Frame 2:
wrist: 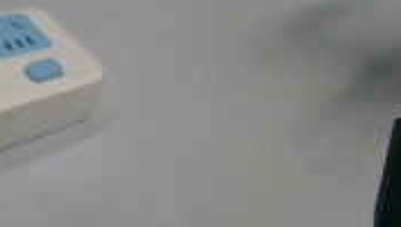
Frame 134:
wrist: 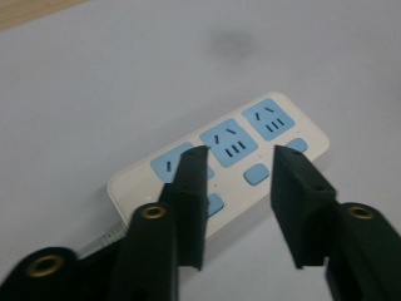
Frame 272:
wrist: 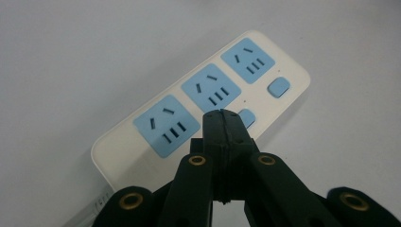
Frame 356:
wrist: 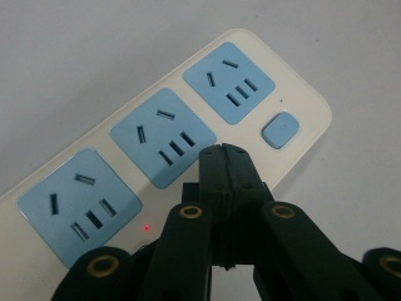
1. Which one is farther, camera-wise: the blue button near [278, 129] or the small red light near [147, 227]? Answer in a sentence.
Of the blue button near [278, 129] and the small red light near [147, 227], the camera is farther from the blue button.
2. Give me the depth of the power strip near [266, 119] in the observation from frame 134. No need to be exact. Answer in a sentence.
Judging by eye, the power strip near [266, 119] in the observation from frame 134 is 22 centimeters from the camera.
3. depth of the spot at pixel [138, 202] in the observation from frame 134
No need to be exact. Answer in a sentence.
Relative to the camera, the spot at pixel [138, 202] in the observation from frame 134 sits at a depth of 18 centimeters.
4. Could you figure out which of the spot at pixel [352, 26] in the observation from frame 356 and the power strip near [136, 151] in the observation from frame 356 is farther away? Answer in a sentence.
Between the spot at pixel [352, 26] in the observation from frame 356 and the power strip near [136, 151] in the observation from frame 356, the one lying at greater depth is the spot at pixel [352, 26] in the observation from frame 356.
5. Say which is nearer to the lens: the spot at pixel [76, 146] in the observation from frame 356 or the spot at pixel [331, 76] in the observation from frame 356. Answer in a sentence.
From the camera's viewpoint, the closer of the spot at pixel [76, 146] in the observation from frame 356 and the spot at pixel [331, 76] in the observation from frame 356 is the spot at pixel [76, 146] in the observation from frame 356.
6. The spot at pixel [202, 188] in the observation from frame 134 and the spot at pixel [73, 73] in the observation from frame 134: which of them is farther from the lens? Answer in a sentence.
Of the pair the spot at pixel [202, 188] in the observation from frame 134 and the spot at pixel [73, 73] in the observation from frame 134, the one farther out is the spot at pixel [73, 73] in the observation from frame 134.
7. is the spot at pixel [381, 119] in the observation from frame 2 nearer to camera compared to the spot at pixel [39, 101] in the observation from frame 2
No.
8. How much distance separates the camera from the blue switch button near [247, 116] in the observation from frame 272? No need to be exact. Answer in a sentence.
The blue switch button near [247, 116] in the observation from frame 272 is at a depth of 15 centimeters.
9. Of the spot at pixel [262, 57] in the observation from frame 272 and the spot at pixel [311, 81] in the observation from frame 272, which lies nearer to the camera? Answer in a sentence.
Of the spot at pixel [262, 57] in the observation from frame 272 and the spot at pixel [311, 81] in the observation from frame 272, the shallower in depth is the spot at pixel [262, 57] in the observation from frame 272.
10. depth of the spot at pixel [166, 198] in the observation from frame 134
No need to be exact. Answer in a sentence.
The distance from the camera to the spot at pixel [166, 198] in the observation from frame 134 is 8 centimeters.
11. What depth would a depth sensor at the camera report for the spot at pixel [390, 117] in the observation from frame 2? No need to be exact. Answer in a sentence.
Looking through the camera, the spot at pixel [390, 117] in the observation from frame 2 is about 37 centimeters away.
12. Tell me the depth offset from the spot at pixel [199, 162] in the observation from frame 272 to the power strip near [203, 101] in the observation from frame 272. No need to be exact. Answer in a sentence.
Relative to the camera, the power strip near [203, 101] in the observation from frame 272 is deeper than the spot at pixel [199, 162] in the observation from frame 272 by 8 centimeters.
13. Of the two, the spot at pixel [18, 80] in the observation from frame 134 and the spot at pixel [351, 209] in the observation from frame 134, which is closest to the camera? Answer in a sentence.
In the depth comparison of the spot at pixel [18, 80] in the observation from frame 134 and the spot at pixel [351, 209] in the observation from frame 134, the closer one is the spot at pixel [351, 209] in the observation from frame 134.
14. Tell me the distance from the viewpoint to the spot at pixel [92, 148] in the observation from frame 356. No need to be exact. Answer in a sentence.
The depth of the spot at pixel [92, 148] in the observation from frame 356 is 11 centimeters.
